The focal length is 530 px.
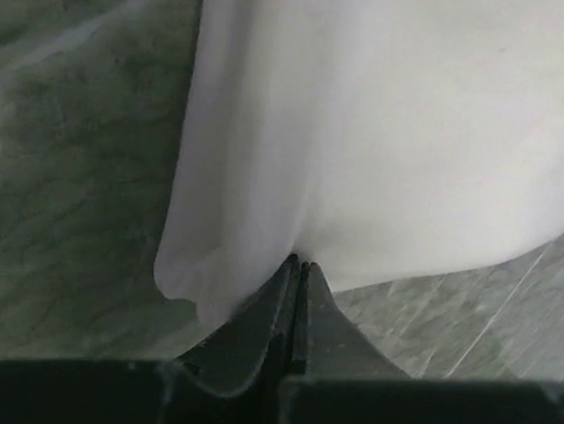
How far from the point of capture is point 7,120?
0.094 m

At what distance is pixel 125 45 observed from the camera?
97mm

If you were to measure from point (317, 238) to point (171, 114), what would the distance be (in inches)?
2.25

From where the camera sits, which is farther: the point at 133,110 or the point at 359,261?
the point at 359,261

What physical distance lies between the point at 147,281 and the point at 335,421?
0.345 ft

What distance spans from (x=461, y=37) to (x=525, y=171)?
0.067 metres

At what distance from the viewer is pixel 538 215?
20.0 cm

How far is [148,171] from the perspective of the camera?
0.114 metres

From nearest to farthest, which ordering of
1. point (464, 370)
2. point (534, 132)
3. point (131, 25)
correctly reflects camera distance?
point (131, 25)
point (534, 132)
point (464, 370)

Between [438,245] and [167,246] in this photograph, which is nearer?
[167,246]

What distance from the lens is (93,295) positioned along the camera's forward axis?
0.124 meters

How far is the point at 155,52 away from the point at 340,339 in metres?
0.062

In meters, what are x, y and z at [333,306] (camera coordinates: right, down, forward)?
(0.010, 0.019, 0.106)

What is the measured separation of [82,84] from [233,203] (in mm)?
42

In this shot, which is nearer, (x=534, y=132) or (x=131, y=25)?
(x=131, y=25)

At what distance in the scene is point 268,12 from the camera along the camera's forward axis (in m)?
0.104

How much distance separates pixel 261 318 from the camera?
100 millimetres

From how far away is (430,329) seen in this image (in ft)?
0.777

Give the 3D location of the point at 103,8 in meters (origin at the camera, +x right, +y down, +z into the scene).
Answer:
(-0.030, -0.034, 0.092)

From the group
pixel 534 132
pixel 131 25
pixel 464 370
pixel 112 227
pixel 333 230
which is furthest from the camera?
pixel 464 370

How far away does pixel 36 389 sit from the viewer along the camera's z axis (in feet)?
0.112

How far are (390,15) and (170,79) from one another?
0.175 feet

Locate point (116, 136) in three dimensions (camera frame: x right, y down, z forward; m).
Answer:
(-0.032, -0.015, 0.106)
